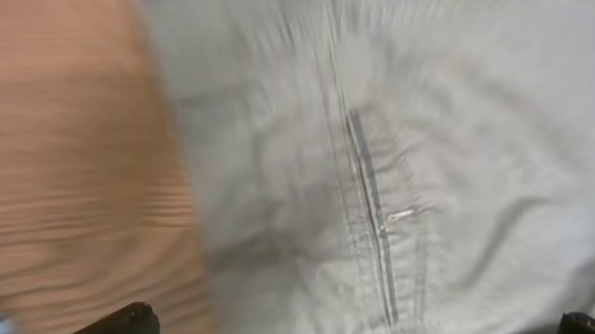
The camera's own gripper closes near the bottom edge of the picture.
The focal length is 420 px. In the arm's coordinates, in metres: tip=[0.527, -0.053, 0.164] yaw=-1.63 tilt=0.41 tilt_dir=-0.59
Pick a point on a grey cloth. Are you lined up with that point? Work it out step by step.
Grey cloth: pixel (474, 114)
Going straight down, the gripper lands at: (299, 204)
Offset right in the image ~ 0.114 m
Offset up in the image ~ 0.057 m
Image right, in the arm's axes = (cos(yaw), sin(yaw)) = (cos(-1.63), sin(-1.63)) = (-0.059, -0.998)
Image up, in the arm's axes = (-sin(yaw), cos(yaw)) = (0.998, -0.059)
Move = offset right * image right + offset up * image up = 0.114 * (-0.059, -0.998) + 0.057 * (0.998, -0.059) = (0.050, -0.117) m
New position = tip + move = (0.527, -0.053) + (0.050, -0.117) = (0.577, -0.170) m
Length of the move = sqrt(0.050**2 + (-0.117)**2) = 0.127 m
Lined up (within 0.02 m)? 0.127 >= 0.02, so no
